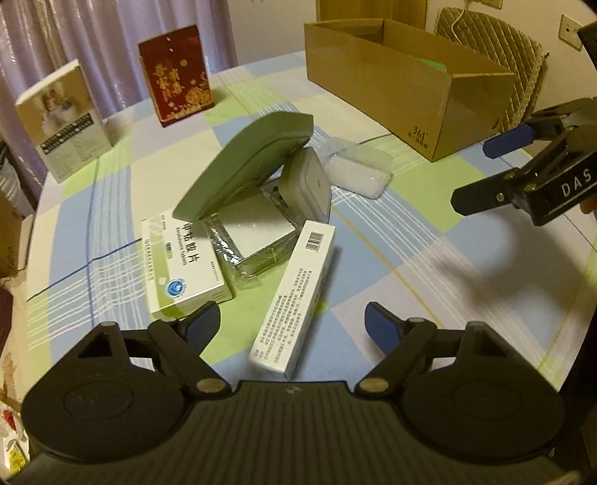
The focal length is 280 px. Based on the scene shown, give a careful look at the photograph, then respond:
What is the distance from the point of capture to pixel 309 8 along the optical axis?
0.589 meters

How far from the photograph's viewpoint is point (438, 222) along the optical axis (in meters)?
0.266

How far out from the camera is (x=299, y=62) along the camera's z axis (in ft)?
1.921

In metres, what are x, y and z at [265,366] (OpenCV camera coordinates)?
(-0.017, 0.079, 0.159)

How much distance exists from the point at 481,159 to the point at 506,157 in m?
0.066

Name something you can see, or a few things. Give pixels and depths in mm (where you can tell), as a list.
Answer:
- green case (250, 164): 206 mm
- open cardboard box (406, 93): 303 mm
- padded chair (496, 56): 531 mm
- long white carton (294, 298): 187 mm
- clear plastic box (358, 171)
- white-and-green medicine box (184, 261): 230 mm

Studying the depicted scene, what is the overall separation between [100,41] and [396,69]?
1.360 m

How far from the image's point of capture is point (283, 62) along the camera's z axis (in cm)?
58.9

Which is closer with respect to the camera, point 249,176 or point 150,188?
point 249,176

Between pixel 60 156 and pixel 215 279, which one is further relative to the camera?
pixel 60 156

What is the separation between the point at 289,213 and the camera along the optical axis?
0.253m

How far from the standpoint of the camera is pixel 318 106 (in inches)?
16.96

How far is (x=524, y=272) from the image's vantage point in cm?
21.6

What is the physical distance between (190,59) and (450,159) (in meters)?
0.431

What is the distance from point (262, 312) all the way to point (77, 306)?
0.209 meters

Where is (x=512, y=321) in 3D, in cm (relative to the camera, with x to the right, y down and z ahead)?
(20.2, 7.7, 18.8)

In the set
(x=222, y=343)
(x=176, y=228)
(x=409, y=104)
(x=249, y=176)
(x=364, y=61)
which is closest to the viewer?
(x=222, y=343)

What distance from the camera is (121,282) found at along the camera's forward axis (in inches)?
9.63
